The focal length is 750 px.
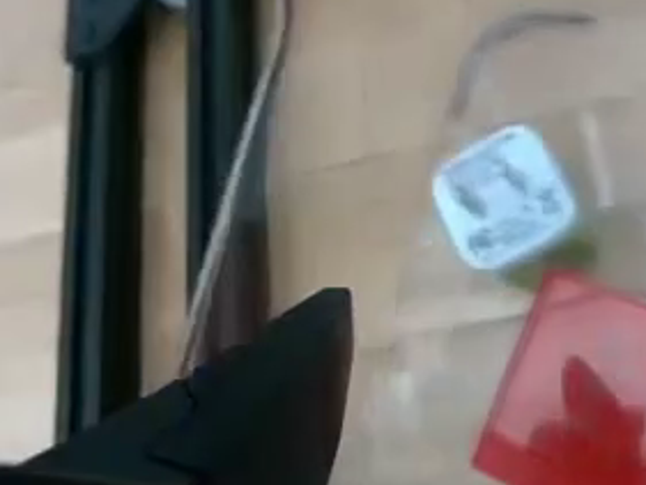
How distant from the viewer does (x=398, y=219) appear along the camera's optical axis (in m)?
0.25

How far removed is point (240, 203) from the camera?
10.53 inches

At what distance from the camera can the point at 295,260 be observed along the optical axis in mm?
264

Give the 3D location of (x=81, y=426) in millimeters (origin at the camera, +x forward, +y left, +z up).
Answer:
(270, 80, -61)

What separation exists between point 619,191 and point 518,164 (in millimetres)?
46

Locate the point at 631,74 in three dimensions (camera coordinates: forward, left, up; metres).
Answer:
(0.216, -0.095, 0.052)

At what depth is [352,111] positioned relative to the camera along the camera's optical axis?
264 mm

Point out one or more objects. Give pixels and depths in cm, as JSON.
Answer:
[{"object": "red block", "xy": [585, 410], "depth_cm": 17.9}, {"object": "pale block", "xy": [500, 203], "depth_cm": 18.7}]

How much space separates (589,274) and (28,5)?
0.28 metres

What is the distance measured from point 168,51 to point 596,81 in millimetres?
169

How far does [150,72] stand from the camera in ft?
1.01

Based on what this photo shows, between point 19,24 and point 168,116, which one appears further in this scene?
point 19,24

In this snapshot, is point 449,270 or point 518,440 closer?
point 518,440

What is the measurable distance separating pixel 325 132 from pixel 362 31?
0.04 meters

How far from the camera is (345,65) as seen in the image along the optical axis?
269 mm

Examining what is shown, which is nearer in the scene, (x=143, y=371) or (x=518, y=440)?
(x=518, y=440)

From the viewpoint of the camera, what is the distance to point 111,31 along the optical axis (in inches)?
11.74

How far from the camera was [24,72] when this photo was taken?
35.1cm
